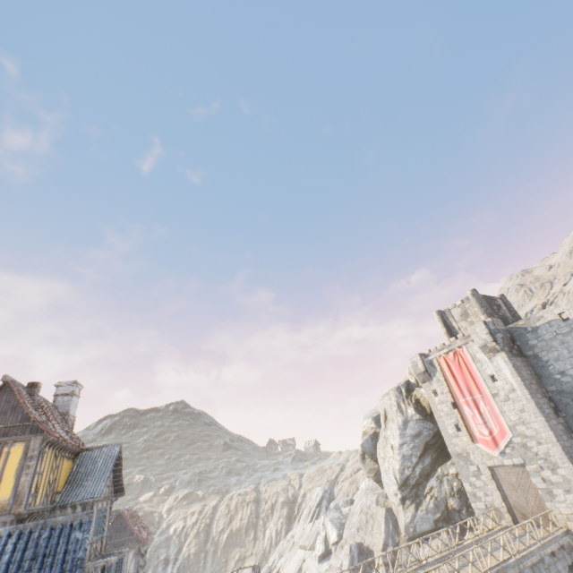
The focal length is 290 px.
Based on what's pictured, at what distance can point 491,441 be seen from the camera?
24.0 meters

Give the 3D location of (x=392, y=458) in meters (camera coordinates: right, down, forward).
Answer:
(12.12, 19.68, 32.72)

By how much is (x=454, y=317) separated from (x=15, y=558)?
124 feet

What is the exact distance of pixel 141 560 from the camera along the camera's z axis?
91.8 ft

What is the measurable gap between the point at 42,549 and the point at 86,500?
13397 mm

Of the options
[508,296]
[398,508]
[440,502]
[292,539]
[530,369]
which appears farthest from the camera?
[508,296]

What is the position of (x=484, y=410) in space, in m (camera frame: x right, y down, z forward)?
(17.21, 10.76, 24.86)

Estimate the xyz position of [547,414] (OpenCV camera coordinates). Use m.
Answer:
(19.96, 9.76, 21.91)

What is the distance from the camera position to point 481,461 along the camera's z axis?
24.8 m

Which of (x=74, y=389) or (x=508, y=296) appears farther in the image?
(x=508, y=296)

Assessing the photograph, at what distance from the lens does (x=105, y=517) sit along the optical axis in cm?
1822

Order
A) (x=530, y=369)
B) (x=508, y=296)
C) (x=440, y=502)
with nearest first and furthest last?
1. (x=530, y=369)
2. (x=440, y=502)
3. (x=508, y=296)

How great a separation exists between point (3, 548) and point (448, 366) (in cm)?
3106

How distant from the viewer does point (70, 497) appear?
53.3 feet

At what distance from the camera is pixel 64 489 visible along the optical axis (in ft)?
55.0

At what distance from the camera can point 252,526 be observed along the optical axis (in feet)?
177

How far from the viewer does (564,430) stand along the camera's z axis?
71.3 ft

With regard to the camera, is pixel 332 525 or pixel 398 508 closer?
pixel 398 508

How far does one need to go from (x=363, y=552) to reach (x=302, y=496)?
3072 centimetres

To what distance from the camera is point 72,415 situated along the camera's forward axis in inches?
824

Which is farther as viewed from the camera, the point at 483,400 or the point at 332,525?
the point at 332,525

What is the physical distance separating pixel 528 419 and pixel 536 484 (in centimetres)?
454

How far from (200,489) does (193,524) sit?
15913mm
